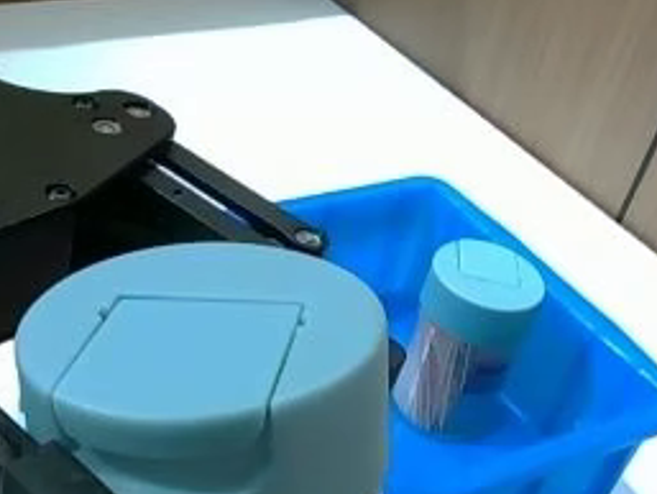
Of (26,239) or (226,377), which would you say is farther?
(26,239)

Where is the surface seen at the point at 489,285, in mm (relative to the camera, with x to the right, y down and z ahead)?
(67, 16, 440)

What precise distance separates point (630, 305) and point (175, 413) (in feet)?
1.739

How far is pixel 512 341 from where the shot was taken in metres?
0.441

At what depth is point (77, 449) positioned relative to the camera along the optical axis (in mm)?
117

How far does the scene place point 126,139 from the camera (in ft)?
0.576

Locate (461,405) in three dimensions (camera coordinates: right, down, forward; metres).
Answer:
(0.058, 0.071, 0.461)

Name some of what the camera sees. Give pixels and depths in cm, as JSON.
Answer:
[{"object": "jar", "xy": [210, 398], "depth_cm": 11.8}]

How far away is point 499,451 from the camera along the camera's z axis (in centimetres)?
47.4

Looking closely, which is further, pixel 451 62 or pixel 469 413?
pixel 451 62

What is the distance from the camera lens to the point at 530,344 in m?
0.476

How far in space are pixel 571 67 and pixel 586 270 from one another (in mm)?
144

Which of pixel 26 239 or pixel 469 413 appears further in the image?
pixel 469 413

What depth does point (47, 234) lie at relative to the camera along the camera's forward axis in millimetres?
155

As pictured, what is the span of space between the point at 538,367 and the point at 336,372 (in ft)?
1.182

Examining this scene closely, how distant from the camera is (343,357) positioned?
133mm

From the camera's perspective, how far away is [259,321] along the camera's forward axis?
0.142 m

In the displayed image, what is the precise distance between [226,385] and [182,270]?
2.9 centimetres
